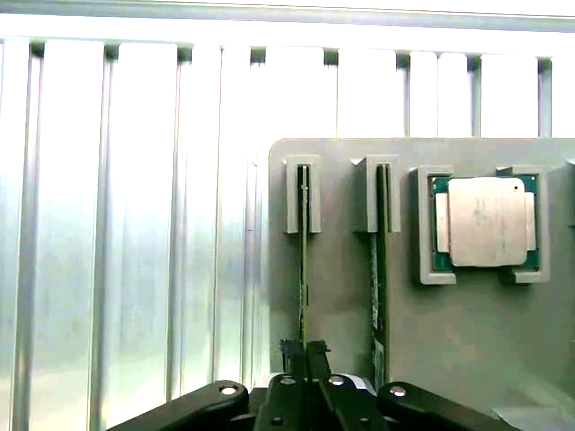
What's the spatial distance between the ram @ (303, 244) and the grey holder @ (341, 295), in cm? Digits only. 3.9
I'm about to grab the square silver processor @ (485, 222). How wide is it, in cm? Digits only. 3.8
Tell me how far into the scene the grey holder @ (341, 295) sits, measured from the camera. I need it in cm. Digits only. 18.0
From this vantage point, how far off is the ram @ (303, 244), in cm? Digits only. 16.2
